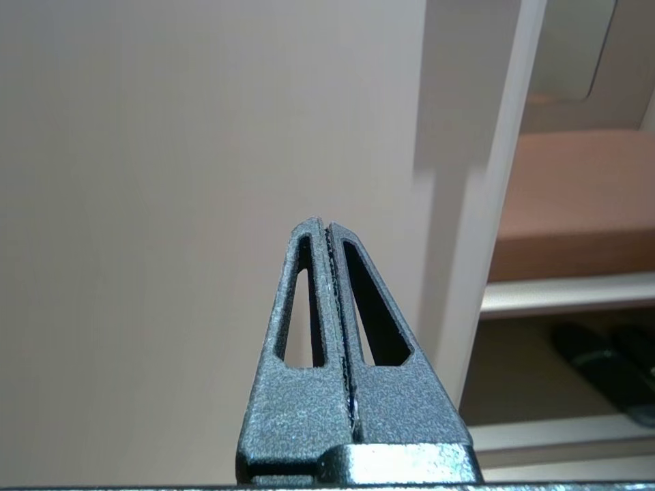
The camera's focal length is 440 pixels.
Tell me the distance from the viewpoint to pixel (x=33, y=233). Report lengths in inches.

about 15 inches

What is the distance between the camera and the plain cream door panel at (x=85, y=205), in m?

about 0.39 meters

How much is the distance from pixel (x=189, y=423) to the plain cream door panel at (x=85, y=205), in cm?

about 31 centimeters

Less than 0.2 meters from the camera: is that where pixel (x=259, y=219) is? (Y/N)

N

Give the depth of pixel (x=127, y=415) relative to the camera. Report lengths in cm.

about 52 centimeters

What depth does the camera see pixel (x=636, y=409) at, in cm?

about 91 centimeters

